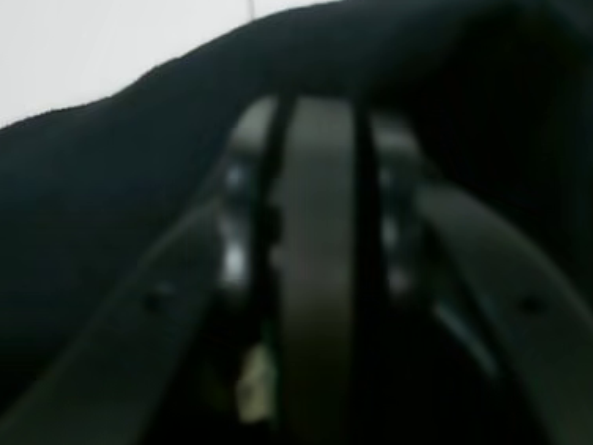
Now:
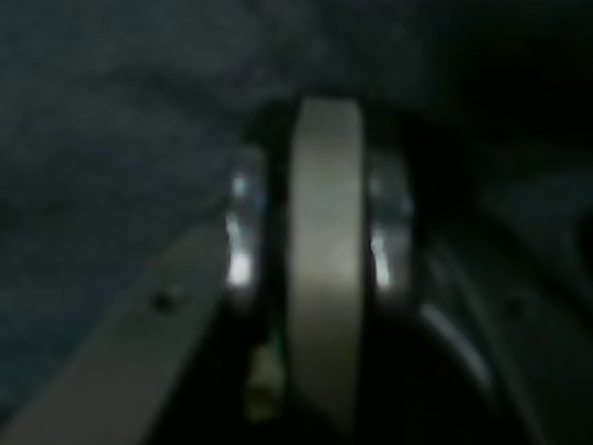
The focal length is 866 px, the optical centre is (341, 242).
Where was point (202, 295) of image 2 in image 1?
on the gripper
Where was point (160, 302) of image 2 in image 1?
on the gripper
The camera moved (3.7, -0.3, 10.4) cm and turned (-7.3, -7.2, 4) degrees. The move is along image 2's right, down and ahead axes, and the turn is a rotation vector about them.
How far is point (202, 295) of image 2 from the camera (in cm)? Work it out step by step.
Same point in image 1: it moves with the camera, so can't triangulate
Estimated depth ≈ 8.7 cm
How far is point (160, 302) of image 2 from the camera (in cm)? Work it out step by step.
Same point in image 1: it moves with the camera, so can't triangulate
Estimated depth ≈ 8.7 cm
